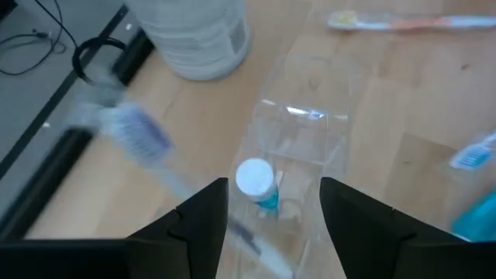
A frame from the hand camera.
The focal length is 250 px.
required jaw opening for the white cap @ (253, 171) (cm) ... 2
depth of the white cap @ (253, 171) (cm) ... 15
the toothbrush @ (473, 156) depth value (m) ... 0.21
